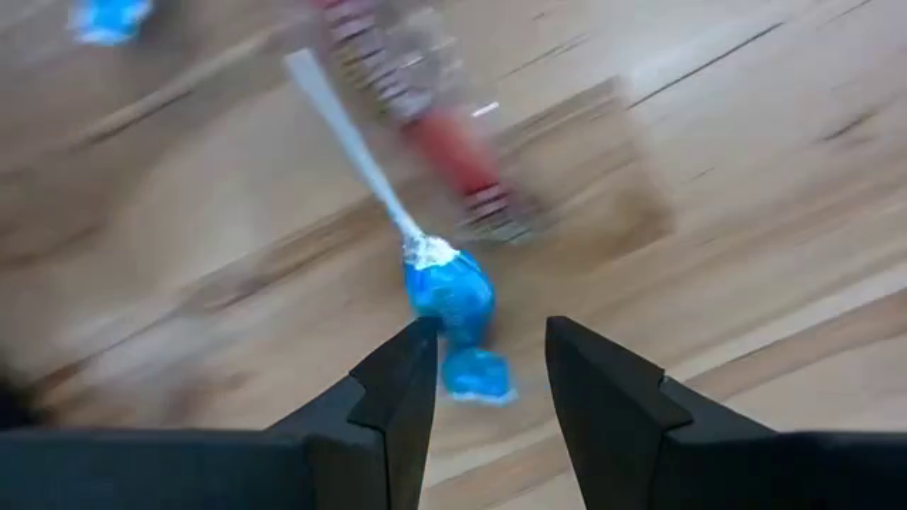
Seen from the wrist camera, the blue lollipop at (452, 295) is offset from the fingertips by 1 cm to the left.
